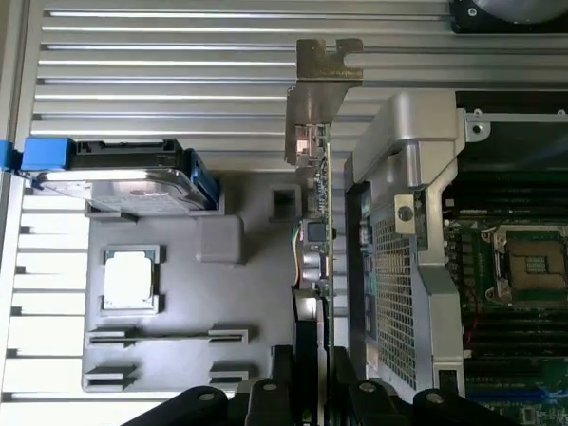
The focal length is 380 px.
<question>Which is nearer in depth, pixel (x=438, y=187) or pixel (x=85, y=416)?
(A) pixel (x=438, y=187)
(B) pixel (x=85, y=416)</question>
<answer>A</answer>
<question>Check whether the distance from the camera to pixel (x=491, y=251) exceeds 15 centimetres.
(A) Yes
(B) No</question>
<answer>A</answer>
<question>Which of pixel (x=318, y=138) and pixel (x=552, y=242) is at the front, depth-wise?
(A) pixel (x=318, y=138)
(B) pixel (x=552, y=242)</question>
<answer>A</answer>
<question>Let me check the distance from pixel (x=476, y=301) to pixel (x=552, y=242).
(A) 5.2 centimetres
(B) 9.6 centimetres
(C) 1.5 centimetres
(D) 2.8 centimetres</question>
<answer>B</answer>
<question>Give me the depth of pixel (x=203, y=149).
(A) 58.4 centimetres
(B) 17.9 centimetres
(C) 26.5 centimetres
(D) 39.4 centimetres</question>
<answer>D</answer>
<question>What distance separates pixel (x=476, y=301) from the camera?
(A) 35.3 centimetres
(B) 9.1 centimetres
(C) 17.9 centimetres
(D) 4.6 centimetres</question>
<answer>A</answer>
